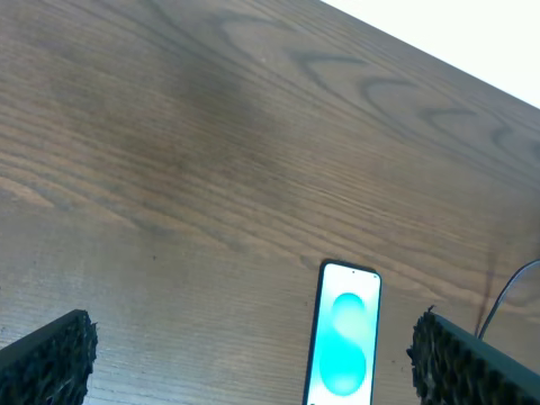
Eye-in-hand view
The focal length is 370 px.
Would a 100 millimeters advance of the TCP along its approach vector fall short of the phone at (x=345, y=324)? yes
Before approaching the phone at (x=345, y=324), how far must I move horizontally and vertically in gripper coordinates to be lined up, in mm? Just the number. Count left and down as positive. (-94, 213)
